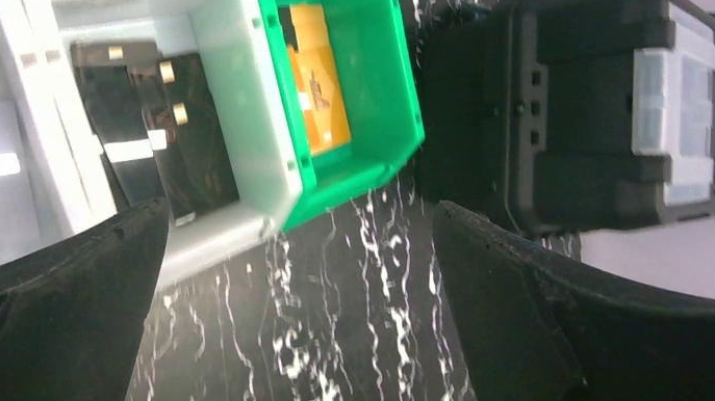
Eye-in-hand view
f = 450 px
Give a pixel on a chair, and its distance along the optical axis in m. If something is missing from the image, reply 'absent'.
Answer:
absent
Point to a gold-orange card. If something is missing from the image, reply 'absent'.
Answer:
(x=320, y=95)
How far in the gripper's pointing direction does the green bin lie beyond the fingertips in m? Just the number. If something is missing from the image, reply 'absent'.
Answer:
0.198
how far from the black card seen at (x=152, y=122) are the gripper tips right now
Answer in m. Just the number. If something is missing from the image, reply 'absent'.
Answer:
0.186
